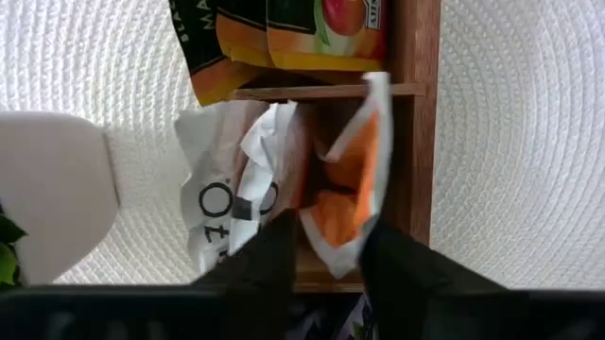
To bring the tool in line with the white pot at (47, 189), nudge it left.
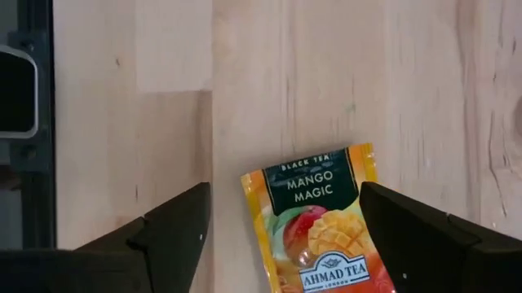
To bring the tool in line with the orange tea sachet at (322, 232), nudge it right.
